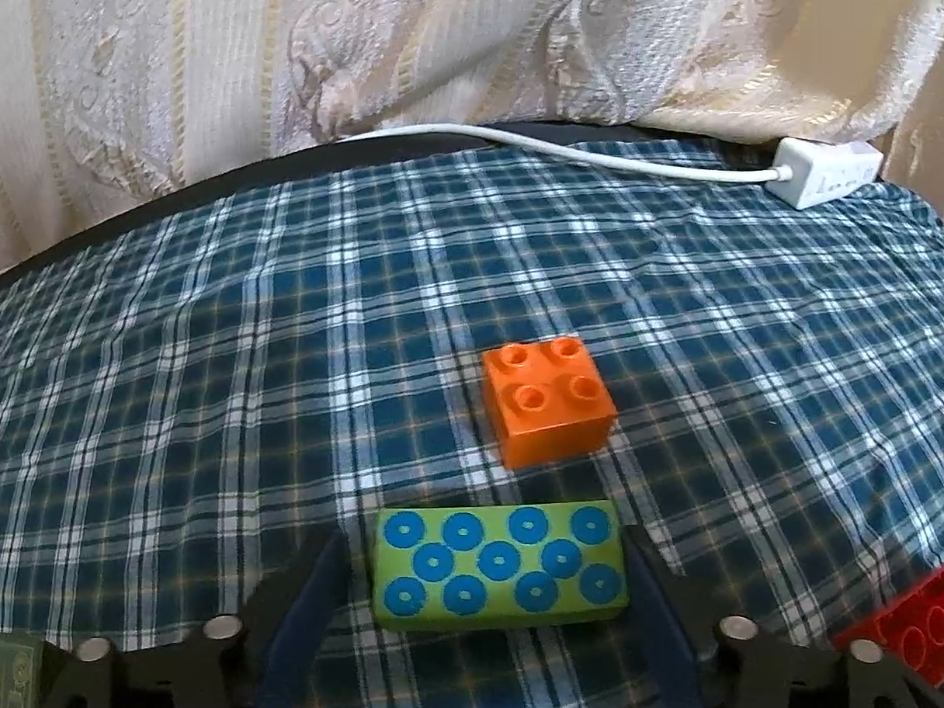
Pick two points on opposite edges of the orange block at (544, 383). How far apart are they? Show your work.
True size ≈ 3.6 cm
Edge pixels: (534, 342), (564, 459)
Size in the image = √((564 − 534)² + (459 − 342)²) = 121 px
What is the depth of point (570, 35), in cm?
21.4
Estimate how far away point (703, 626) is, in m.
0.07
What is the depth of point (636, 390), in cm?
15.7
